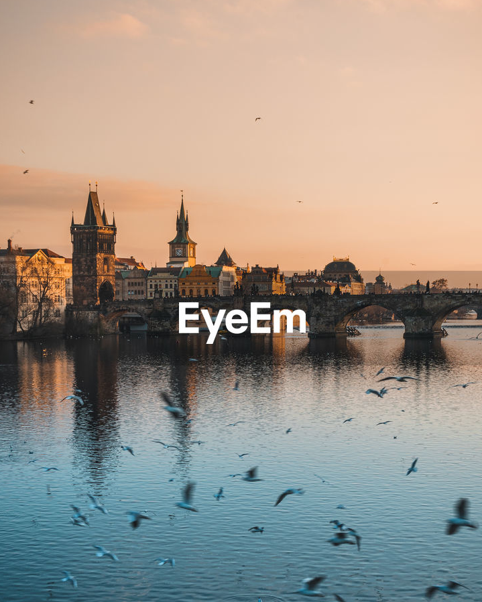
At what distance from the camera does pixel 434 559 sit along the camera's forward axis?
85.2ft

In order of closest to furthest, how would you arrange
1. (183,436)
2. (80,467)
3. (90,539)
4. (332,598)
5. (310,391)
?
(332,598), (90,539), (80,467), (183,436), (310,391)

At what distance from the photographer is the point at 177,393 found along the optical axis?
6779 cm

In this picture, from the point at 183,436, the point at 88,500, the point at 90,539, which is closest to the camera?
the point at 90,539

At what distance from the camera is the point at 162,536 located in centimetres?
2850

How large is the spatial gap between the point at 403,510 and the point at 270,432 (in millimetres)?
18550

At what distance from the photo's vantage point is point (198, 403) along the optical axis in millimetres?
62105

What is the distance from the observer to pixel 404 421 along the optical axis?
53288 mm

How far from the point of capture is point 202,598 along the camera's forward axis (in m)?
22.9

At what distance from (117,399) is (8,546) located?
37.1 metres

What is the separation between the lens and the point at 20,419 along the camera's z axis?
54.6 metres

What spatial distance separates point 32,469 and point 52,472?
1160mm

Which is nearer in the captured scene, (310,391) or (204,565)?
(204,565)

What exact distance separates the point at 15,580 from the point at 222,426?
91.9ft

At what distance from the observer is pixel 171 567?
25.3m

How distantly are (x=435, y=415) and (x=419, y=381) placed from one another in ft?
69.3

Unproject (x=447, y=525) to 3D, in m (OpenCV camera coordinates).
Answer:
(7.45, 8.13, 29.08)

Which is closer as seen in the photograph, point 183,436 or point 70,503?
point 70,503

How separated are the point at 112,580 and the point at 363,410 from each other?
36.5 meters

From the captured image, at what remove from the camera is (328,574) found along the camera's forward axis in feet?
81.3

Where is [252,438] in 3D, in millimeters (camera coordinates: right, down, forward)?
(669, 8061, 47460)

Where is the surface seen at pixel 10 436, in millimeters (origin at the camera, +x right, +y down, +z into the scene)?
(-13699, 8055, 48277)

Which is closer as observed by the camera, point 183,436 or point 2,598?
point 2,598
